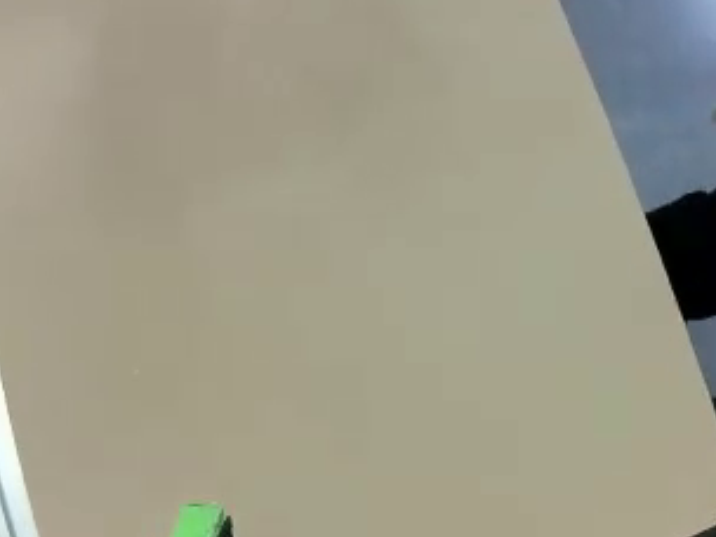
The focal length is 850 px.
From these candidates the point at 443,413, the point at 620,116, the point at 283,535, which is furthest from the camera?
the point at 620,116

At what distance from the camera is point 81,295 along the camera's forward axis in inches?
25.45

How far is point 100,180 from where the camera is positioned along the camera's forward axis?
0.677 meters

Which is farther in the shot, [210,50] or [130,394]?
[210,50]

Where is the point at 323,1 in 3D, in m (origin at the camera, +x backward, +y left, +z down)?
(-0.783, 0.035, -0.252)

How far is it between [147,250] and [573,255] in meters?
0.379

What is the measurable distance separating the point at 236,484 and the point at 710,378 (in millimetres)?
1467

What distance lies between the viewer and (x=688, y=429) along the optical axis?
29.26 inches

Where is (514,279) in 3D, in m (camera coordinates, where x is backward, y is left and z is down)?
(-0.743, -0.137, 0.009)

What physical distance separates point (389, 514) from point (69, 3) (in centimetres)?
52.1

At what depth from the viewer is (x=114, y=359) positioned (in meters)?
0.637

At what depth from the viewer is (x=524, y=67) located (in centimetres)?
81.8

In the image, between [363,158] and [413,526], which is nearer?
[413,526]

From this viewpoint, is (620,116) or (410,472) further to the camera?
(620,116)

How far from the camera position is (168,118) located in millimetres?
709

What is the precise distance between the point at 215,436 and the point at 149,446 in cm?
5.1

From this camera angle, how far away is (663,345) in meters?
0.764

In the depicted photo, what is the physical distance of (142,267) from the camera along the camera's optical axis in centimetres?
66.5

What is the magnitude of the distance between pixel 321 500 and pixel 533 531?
0.181 metres

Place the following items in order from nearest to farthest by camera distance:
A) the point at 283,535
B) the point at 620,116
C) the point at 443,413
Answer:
the point at 283,535 < the point at 443,413 < the point at 620,116

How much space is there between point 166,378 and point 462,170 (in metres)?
0.320

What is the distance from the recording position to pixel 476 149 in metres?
0.774

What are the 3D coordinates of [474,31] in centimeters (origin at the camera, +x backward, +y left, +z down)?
(-81.6, -11.2, -23.4)
